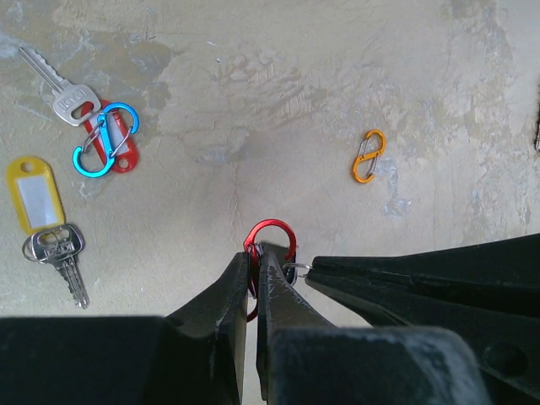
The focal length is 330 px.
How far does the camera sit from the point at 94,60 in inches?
8.18

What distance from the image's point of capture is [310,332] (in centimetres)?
3.2

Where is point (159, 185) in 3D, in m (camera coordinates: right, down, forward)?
(-0.078, -0.014, 0.223)

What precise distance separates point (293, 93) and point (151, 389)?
0.850 feet

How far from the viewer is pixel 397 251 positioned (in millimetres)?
306

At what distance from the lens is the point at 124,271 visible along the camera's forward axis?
0.697 ft

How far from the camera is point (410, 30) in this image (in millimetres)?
319

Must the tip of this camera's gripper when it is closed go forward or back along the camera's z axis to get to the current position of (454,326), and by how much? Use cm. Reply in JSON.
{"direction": "back", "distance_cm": 5.5}

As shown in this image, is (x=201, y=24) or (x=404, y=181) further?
(x=404, y=181)

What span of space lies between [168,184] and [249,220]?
0.064 meters

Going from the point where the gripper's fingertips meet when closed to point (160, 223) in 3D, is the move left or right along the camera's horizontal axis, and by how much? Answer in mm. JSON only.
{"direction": "left", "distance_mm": 69}

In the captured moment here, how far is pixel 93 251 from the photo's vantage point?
0.206 m

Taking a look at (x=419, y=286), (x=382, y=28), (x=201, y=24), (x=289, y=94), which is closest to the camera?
(x=419, y=286)

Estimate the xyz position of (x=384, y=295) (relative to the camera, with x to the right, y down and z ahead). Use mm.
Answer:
(38, 31, 113)

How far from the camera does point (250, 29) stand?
251mm

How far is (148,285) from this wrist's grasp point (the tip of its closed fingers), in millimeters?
107

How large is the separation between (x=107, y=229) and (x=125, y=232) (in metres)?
0.011

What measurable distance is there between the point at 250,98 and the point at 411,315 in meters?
0.197

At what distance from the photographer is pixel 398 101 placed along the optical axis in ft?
1.018

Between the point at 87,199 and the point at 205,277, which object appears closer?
the point at 87,199

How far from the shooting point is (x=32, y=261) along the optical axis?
19.2 centimetres

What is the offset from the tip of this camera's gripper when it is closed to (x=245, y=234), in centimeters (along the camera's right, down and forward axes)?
(-1.3, -0.3, 9.8)

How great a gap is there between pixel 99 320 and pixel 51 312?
0.682 feet

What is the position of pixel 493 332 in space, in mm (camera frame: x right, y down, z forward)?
(58, 34, 86)

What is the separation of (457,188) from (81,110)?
1.127 feet

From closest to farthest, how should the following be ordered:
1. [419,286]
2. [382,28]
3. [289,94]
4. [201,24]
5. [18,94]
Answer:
[419,286] < [18,94] < [201,24] < [289,94] < [382,28]

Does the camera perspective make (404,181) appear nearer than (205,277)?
No
